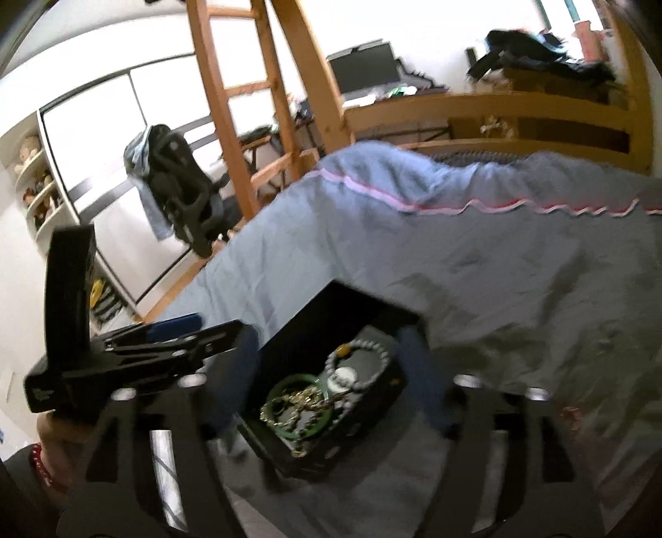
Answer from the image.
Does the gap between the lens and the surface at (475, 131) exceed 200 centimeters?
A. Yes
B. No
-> B
